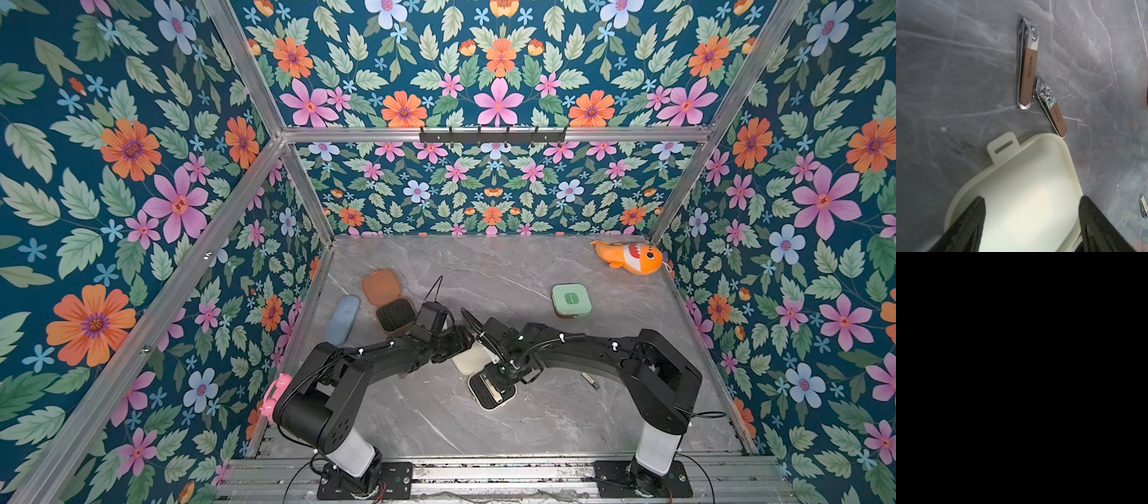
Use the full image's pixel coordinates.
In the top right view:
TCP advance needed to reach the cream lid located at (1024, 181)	1.0 inches
